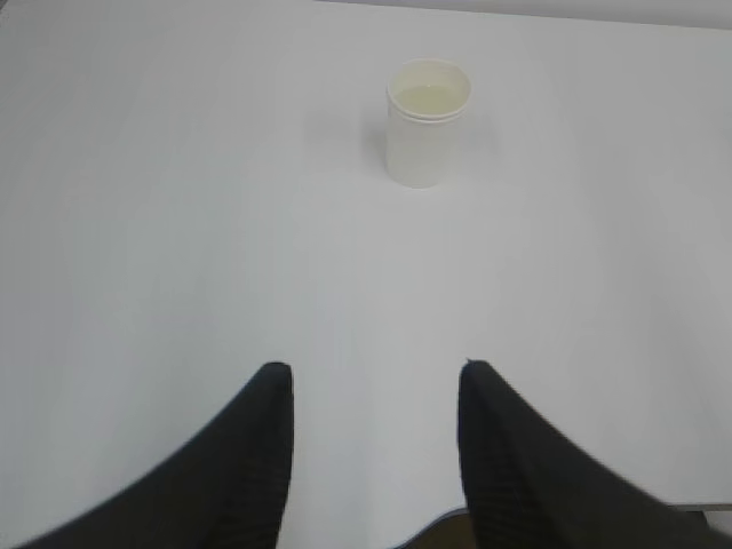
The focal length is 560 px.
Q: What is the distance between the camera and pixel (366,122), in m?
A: 0.550 m.
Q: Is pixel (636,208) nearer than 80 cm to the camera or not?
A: Yes.
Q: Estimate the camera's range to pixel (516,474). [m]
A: 0.081 m.
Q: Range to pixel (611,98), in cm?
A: 59.9 cm.
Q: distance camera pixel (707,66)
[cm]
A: 64.8 cm.
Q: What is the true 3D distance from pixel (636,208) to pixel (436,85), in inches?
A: 8.2 in.
